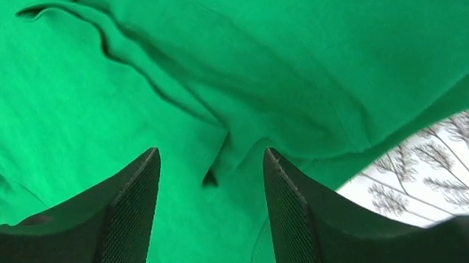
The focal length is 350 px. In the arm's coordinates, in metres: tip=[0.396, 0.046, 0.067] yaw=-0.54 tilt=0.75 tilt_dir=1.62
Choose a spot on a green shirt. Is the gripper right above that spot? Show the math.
Green shirt: at (212, 28)
Spot straight below the gripper: (246, 129)
Offset right in the image ≈ -0.023 m
Offset up in the image ≈ 0.050 m
Image right, in the arm's axes = (cos(yaw), sin(yaw)) = (cos(-0.54), sin(-0.54)) = (0.858, -0.514)
Image up, in the arm's axes = (-sin(yaw), cos(yaw)) = (0.514, 0.858)
Move = offset right × image right + offset up × image up = -0.023 × (0.858, -0.514) + 0.050 × (0.514, 0.858) = (0.006, 0.055) m
Target = tip + move = (0.396, 0.046) + (0.006, 0.055) = (0.402, 0.101) m
Distance to move = √(0.006² + 0.055²) = 0.055 m
Lined up (within 0.02 m)? 0.055 ≥ 0.02, so no
